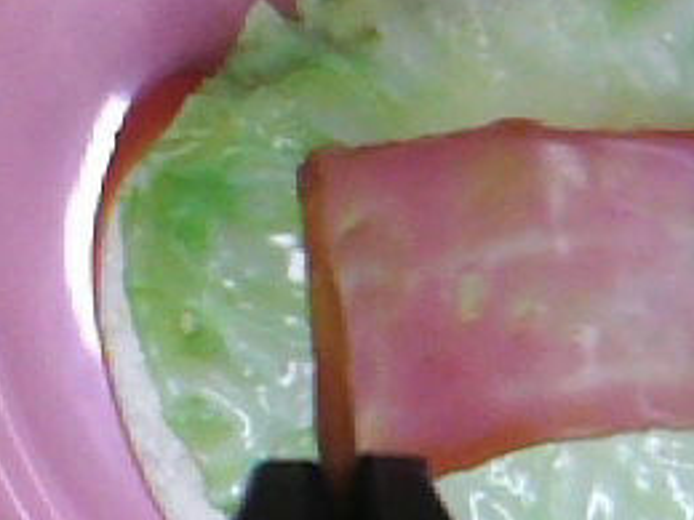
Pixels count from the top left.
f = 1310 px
(1) quick q: point (x=244, y=441) under 0.11m from the cam?
Solution: No.
(2) How far is point (x=601, y=457) to point (x=244, y=441)?
Solution: 0.053m.
(3) Estimate how far from the lens point (x=401, y=414) is.
Solution: 0.180m.
(4) How much distance separates the camera from point (x=463, y=281)?
Solution: 0.176m.
(5) Find the depth of point (x=601, y=457).
Solution: 0.195m.
(6) Give me the range from the camera to point (x=198, y=38).
Solution: 0.196m.
